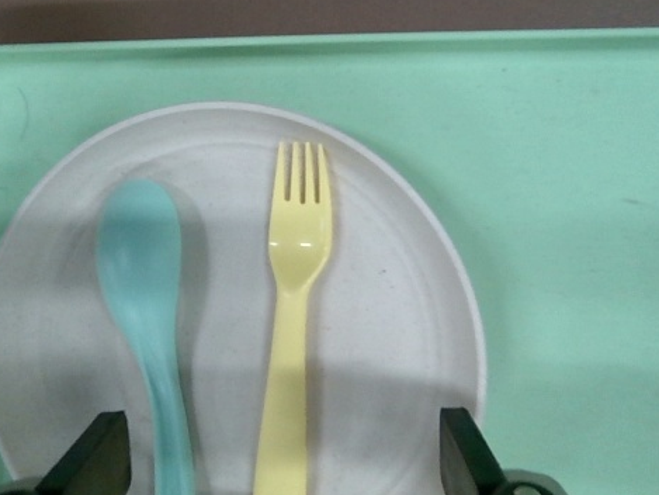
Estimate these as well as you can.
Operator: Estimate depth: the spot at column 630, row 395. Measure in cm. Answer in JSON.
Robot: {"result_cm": 21.6}
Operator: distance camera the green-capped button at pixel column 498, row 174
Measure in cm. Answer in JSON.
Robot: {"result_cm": null}
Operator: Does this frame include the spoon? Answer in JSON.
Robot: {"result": true}
